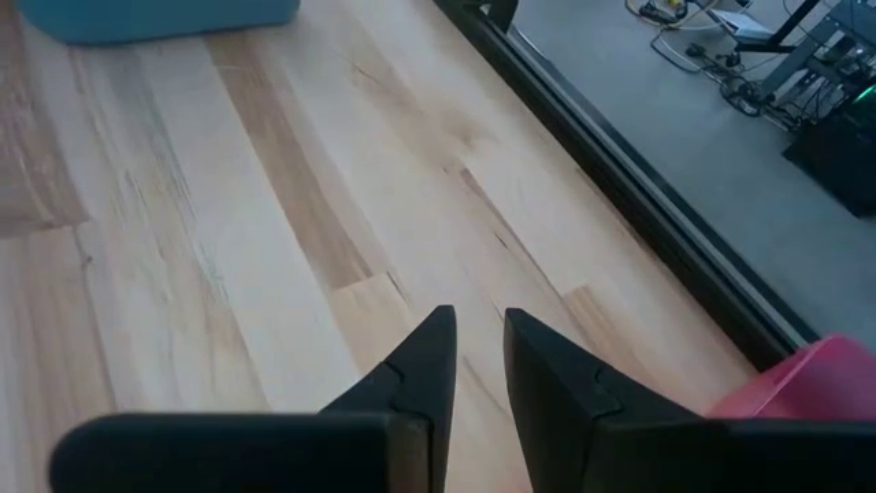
For the shortest reach from an image edge to the pink bin at (819,385), should the arm enter from the left or right edge? -> Right
Assuming grippers parked at each side edge of the image and the closer one picks things up, will the right gripper pick up the pink bin at (819,385)? -> Yes
Should a person facing the camera turn right to look at the teal bin at (84,21)? -> Yes
